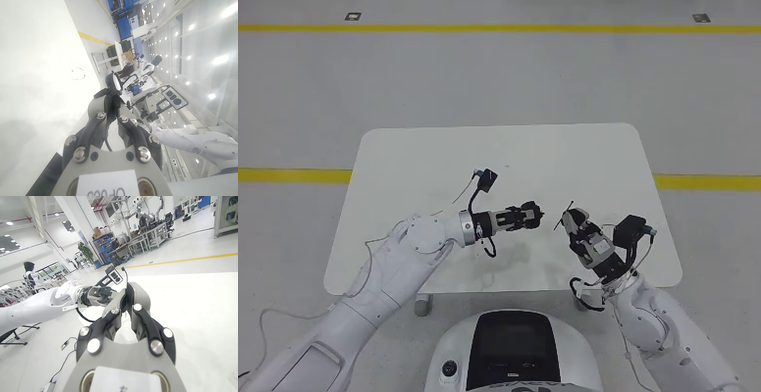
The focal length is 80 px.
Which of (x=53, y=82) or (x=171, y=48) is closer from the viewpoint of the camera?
(x=53, y=82)

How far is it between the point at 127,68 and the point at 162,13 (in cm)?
682.8

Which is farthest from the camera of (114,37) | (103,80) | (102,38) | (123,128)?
(114,37)

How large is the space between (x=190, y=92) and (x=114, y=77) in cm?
612.9

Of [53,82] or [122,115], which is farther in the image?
[53,82]

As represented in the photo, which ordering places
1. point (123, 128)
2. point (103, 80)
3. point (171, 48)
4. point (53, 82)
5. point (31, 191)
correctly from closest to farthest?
point (123, 128) < point (31, 191) < point (53, 82) < point (103, 80) < point (171, 48)

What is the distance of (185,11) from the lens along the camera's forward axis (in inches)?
191.11

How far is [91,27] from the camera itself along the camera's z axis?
2.155 metres

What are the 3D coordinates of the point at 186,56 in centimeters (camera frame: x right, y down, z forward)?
(464.1, -262.9, 535.0)

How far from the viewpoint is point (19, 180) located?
0.161 meters

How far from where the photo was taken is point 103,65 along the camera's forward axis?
2447 mm

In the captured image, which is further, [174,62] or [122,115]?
[174,62]

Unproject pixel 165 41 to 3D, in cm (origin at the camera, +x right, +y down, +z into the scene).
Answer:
(387.8, -430.9, 636.1)

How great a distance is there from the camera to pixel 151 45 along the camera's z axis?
6.748 meters

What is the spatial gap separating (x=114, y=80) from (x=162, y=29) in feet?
23.223

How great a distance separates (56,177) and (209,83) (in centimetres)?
694.8

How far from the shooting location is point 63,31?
34.8 centimetres

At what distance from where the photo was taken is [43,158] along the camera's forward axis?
0.669 ft

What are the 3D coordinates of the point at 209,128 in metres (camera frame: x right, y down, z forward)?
(5.830, 1.943, 5.076)

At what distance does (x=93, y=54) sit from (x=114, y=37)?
3.663m

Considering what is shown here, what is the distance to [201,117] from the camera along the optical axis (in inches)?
210.73

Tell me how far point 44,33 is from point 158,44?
27.383 feet

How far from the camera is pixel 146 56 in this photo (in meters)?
6.893
